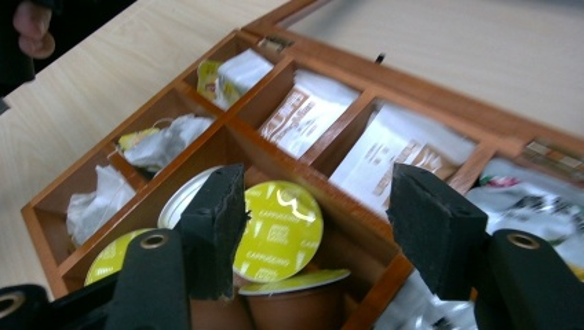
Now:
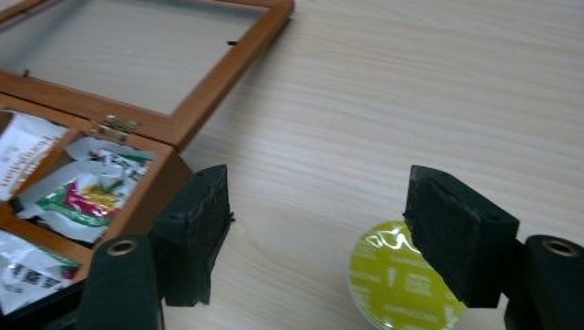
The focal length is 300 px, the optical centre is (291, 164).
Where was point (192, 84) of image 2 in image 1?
[544, 99]
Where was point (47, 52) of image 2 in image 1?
[338, 34]
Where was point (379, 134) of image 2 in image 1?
out of view
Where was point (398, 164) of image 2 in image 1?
out of view
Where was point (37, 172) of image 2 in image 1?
hidden
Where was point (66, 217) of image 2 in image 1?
hidden
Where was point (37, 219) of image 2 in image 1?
hidden
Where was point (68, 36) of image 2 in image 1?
[359, 18]
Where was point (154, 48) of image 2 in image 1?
[474, 44]
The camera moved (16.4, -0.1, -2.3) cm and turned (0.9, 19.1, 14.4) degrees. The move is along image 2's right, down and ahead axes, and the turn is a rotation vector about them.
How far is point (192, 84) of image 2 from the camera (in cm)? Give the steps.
In image 1: (544, 99)
Lens distortion: small
Without the rotation = (544, 99) rotated by (-0.9, -19.1, -14.4) degrees = (389, 76)
Shift in x = 389 - 192 = 197 px
Pixels from centre = 389 - 291 = 98 px
Depth = (focal length * move right - pixels from centre * move ahead) / shift = (300 * 16.4 - 98 * (-2.3)) / 197 = (4920 - (-225.4)) / 197 = 5145.4 / 197 = 26.1 cm
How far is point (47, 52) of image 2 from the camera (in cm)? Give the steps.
In image 1: (338, 34)
Lens distortion: small
Without the rotation = (338, 34) rotated by (-0.9, -19.1, -14.4) degrees = (204, 42)
Shift in x = 204 - 47 = 157 px
Pixels from centre = 204 - 291 = -87 px
Depth = (focal length * move right - pixels from centre * move ahead) / shift = (300 * 16.4 - (-87) * (-2.3)) / 157 = (4920 - 200.1) / 157 = 4719.9 / 157 = 30.1 cm
